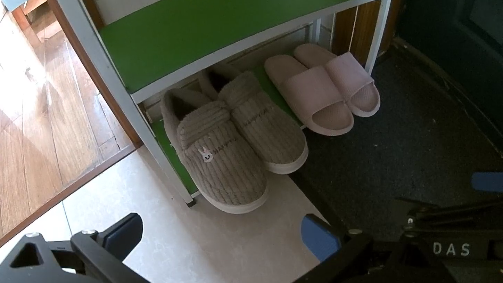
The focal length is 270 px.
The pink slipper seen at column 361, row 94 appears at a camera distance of 0.489 metres.
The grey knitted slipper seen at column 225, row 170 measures 0.101 metres across.
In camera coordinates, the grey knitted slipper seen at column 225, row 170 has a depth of 0.391 metres.
